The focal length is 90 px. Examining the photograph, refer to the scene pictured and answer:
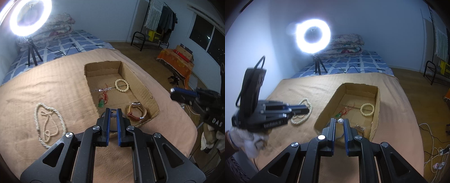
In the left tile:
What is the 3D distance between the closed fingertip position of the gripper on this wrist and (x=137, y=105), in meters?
0.15

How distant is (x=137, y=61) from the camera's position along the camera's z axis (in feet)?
4.19

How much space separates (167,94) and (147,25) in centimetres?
177.2

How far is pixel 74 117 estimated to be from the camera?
22.7cm

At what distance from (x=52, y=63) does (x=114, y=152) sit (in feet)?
1.62

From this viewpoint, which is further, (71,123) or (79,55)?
(79,55)

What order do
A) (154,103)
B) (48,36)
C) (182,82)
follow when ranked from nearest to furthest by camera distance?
(154,103)
(48,36)
(182,82)

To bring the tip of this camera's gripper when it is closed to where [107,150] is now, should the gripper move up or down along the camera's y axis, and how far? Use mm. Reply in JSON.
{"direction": "down", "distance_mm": 122}

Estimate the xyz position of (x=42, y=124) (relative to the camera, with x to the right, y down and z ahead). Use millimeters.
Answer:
(-212, 107, 180)

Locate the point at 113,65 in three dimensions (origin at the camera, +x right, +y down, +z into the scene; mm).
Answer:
(3, -101, 363)

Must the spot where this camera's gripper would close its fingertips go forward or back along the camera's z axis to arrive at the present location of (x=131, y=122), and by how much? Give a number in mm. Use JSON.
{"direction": "forward", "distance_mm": 108}

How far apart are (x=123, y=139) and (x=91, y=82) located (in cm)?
28.2

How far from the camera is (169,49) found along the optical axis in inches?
53.38

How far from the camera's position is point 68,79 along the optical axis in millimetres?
324

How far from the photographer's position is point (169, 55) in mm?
1235

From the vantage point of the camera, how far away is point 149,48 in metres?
2.01

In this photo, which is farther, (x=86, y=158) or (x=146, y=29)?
(x=146, y=29)

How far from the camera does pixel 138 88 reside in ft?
0.98

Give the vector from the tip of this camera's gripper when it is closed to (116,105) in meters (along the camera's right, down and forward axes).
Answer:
(0.013, 0.016, 0.147)

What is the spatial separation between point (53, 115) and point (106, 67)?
27.0 cm

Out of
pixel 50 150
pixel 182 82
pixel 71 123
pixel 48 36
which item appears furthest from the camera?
pixel 182 82

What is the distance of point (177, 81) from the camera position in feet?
3.30

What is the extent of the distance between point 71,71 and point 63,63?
9.2 cm

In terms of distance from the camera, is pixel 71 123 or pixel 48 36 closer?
pixel 71 123

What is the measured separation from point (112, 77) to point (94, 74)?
7.5cm

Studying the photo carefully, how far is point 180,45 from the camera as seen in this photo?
4.031 feet

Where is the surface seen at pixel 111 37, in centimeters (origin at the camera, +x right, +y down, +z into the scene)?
(-2.8, -115.4, 170.6)
